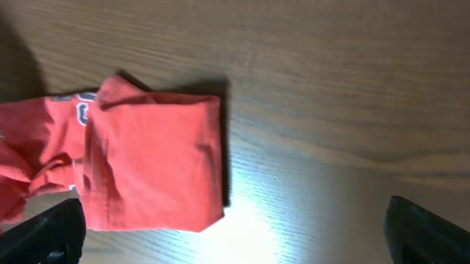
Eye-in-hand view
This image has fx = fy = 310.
jaw tip to the coral cloth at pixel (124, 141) distance: 11.4 inches
